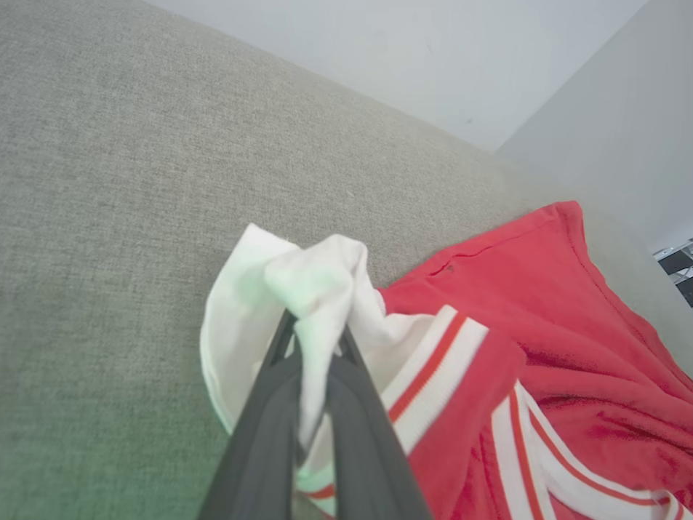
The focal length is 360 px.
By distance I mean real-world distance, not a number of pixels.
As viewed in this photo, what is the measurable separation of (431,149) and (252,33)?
323 millimetres

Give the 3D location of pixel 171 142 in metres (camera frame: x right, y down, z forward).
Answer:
(-0.087, -0.059, 0.167)

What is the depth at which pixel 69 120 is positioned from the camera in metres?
0.145

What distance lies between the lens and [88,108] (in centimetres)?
15.4

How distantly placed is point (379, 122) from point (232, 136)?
14.2 cm

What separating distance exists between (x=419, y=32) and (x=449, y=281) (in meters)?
0.449

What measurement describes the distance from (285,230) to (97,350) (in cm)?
9.1

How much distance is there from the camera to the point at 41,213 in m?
0.119

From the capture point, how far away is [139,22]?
219mm

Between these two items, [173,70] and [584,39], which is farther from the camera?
[584,39]

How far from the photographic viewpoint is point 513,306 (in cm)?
22.4

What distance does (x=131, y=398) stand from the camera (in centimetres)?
10.5

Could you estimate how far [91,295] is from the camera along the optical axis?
11.3 centimetres

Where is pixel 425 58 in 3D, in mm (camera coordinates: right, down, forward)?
(118, -306, 532)

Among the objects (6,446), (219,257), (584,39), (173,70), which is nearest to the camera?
(6,446)

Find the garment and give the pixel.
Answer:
(581, 348)

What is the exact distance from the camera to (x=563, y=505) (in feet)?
0.556

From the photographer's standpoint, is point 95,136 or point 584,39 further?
point 584,39
